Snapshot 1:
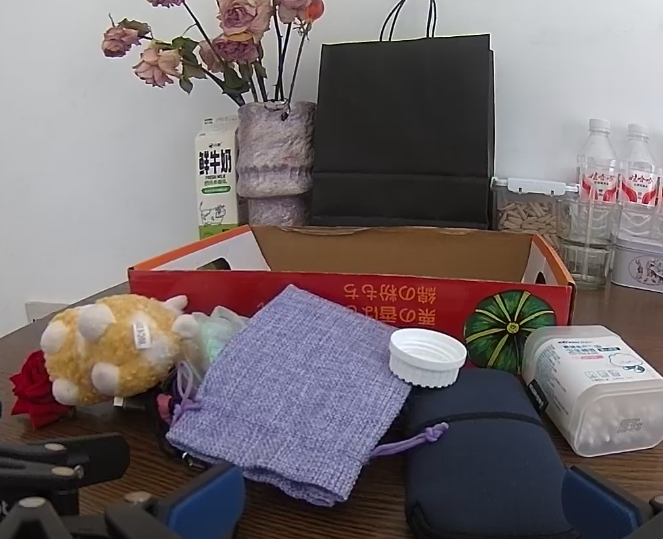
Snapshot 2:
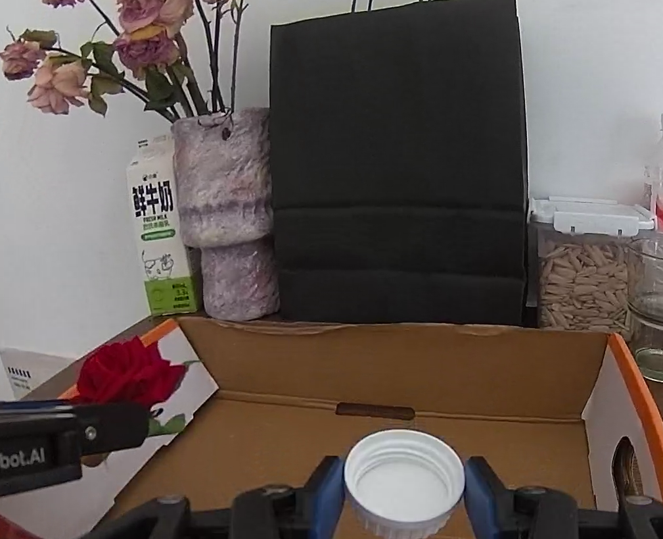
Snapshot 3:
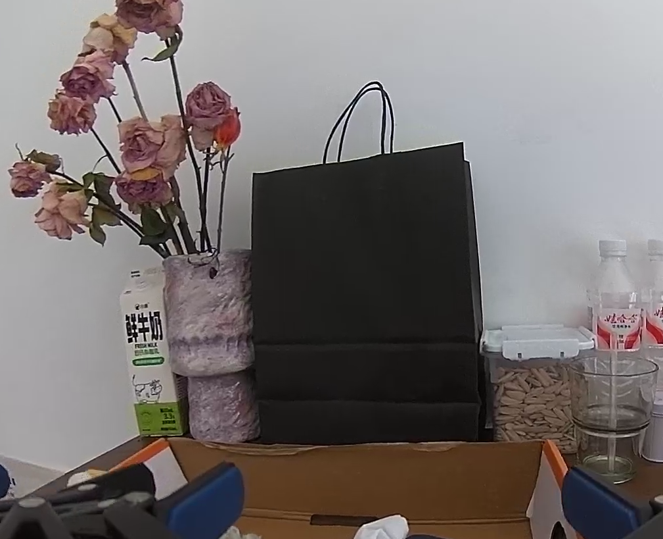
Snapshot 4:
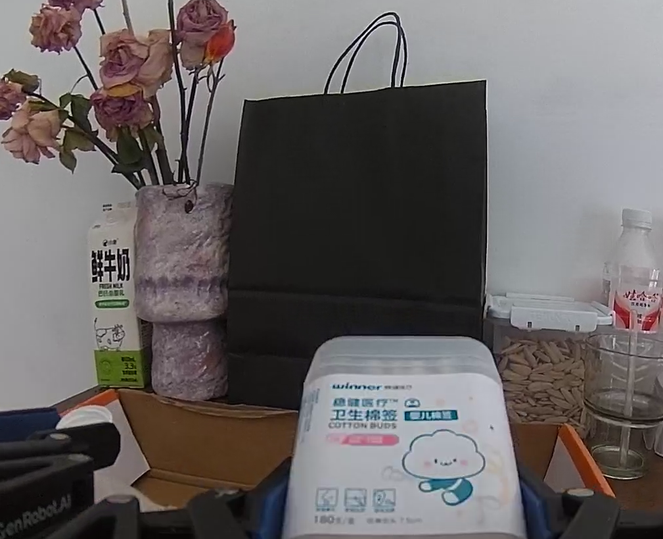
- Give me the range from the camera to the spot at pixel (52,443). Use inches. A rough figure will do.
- The spot at pixel (52,443) sits about 5 in away.
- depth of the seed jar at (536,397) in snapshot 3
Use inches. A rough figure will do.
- About 17 in from the camera.
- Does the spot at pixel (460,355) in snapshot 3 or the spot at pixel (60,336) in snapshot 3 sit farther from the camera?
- The more distant is the spot at pixel (60,336) in snapshot 3.
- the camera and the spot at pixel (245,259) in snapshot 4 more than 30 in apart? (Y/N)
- N
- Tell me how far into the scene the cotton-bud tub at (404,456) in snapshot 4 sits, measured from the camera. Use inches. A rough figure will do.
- It's roughly 4 in from the lens.
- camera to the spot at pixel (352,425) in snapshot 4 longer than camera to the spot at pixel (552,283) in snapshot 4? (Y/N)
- N
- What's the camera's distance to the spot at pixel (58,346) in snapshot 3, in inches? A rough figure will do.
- Close to 33 in.
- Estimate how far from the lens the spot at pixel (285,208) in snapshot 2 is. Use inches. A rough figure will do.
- Estimated at 20 in.
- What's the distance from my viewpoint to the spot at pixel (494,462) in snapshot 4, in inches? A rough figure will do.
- Estimated at 4 in.
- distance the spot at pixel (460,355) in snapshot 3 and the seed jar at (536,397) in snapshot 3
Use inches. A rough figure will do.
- ~3 in
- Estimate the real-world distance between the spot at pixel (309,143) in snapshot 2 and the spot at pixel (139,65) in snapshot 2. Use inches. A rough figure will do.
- Best guess: 8 in.
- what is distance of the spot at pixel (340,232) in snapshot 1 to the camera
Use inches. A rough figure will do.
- Depth: 22 in.
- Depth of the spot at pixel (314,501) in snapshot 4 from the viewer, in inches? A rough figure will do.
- About 4 in.
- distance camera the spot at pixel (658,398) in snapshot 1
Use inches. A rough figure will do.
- The camera is 8 in from the spot at pixel (658,398) in snapshot 1.
